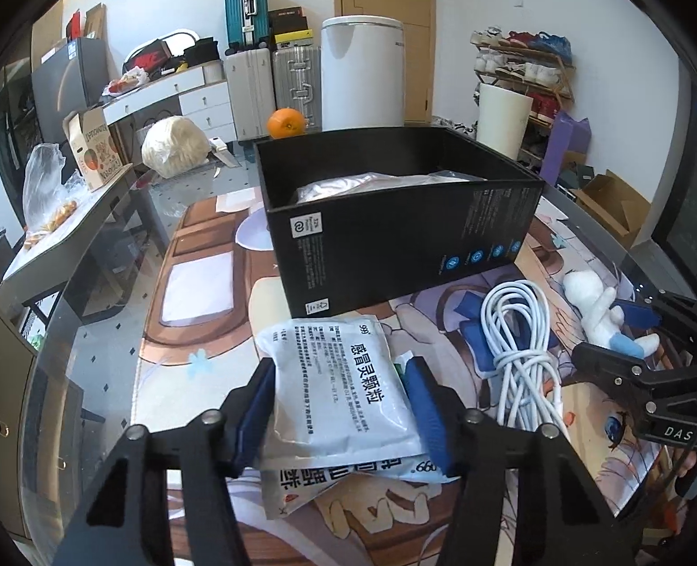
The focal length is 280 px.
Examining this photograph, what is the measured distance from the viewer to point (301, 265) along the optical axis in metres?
0.12

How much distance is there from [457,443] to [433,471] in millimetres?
37

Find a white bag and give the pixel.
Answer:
[359,185]

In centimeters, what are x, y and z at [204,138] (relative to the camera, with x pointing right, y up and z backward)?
(-25.6, 26.2, -39.4)

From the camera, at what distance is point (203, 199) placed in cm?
27.6

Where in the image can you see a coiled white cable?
[524, 352]

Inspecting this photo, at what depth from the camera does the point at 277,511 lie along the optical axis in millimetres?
76

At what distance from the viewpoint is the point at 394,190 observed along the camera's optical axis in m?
0.11

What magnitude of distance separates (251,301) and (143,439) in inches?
4.68

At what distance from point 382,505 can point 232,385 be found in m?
0.09

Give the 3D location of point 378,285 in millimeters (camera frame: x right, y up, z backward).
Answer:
(17, -1, -153)

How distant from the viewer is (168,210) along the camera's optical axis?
0.28m

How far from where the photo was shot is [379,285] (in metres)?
0.15

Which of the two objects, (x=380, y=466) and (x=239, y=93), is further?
(x=239, y=93)

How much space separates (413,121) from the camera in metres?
2.29

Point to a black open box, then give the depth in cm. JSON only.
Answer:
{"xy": [390, 218], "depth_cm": 12.4}

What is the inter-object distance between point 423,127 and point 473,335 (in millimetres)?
184

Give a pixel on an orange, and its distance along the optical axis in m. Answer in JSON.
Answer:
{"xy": [286, 122], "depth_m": 0.381}

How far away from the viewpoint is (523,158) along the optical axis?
51.89 inches

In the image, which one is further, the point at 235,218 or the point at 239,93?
the point at 239,93

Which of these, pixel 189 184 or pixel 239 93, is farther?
pixel 239 93

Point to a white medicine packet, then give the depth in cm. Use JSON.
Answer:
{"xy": [341, 388], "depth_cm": 11.0}
